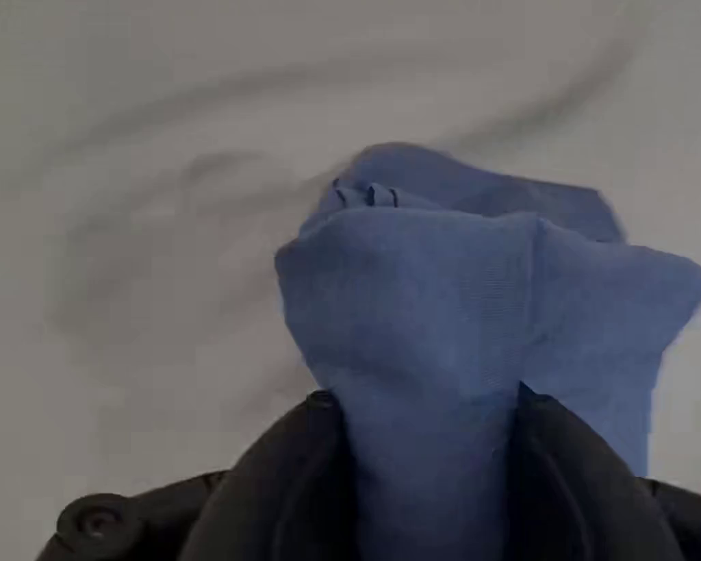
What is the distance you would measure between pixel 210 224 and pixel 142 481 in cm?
14.3

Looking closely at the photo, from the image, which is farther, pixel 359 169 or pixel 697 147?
pixel 697 147

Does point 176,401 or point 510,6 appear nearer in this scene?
point 176,401

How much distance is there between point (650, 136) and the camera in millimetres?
225

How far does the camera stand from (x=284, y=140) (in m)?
0.191

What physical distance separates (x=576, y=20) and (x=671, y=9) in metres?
0.199

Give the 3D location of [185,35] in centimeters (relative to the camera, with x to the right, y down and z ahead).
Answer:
(-10.6, -13.6, 19.0)

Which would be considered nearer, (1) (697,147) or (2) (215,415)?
(2) (215,415)

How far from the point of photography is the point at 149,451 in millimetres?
178

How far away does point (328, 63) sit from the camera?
197 mm

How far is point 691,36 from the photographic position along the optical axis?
25.2 cm

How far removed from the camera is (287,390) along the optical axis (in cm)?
18.4

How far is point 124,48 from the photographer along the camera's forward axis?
0.608ft

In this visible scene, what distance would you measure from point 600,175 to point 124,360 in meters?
0.302

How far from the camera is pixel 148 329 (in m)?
0.179

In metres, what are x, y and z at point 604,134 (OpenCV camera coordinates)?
(0.176, -0.100, 0.218)

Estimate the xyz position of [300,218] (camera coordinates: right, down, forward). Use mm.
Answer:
(-25, -29, 188)

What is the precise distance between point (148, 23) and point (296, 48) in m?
0.101

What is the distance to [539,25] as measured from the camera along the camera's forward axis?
0.218 metres

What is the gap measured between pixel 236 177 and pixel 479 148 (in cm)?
13.4

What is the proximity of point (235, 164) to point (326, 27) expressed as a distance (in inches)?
3.97
